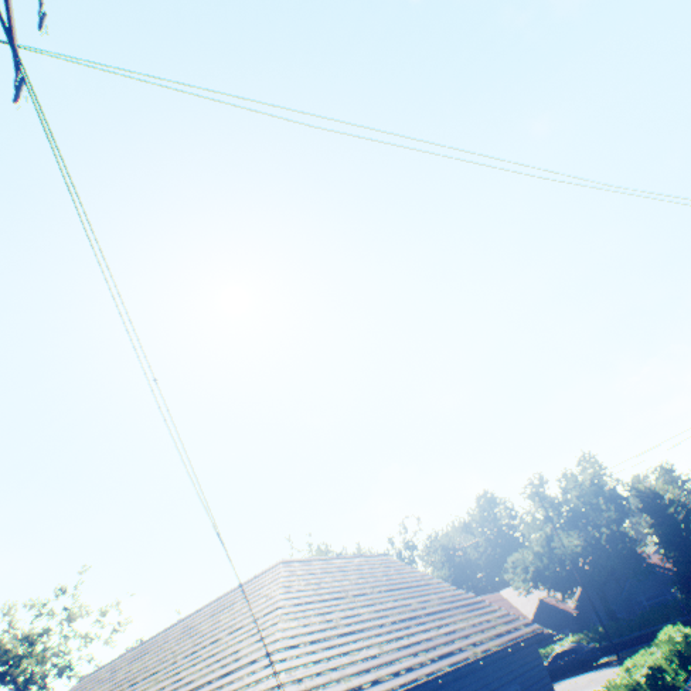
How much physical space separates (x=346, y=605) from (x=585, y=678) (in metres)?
24.2

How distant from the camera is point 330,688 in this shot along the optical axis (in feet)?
27.8

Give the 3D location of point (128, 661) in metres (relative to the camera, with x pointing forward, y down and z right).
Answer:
(18.40, 12.38, -8.36)

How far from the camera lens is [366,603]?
13022 millimetres

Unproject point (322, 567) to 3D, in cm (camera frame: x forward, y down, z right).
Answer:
(1552, 758, -69)

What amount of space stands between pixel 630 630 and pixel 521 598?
1882 cm

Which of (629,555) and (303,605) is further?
(629,555)

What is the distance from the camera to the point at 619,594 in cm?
4040

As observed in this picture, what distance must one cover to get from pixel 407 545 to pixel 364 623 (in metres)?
43.2

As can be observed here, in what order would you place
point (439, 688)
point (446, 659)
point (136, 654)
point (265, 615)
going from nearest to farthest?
point (439, 688)
point (446, 659)
point (265, 615)
point (136, 654)

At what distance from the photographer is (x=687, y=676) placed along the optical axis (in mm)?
14193

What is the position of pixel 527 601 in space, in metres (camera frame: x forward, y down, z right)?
(48.03, 28.34, 20.47)

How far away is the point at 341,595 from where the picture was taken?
1330 cm

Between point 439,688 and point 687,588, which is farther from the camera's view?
point 687,588

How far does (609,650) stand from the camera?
31947 millimetres

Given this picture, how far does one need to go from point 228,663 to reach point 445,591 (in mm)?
8092

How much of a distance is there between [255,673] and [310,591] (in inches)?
155

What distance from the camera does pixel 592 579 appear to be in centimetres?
3403

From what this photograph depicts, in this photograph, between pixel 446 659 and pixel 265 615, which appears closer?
pixel 446 659

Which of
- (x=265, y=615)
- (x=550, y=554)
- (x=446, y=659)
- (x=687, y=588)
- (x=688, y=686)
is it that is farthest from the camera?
(x=550, y=554)

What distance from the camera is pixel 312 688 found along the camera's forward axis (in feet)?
27.5

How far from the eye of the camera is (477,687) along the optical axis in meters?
10.8

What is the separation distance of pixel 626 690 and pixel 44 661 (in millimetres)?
56928
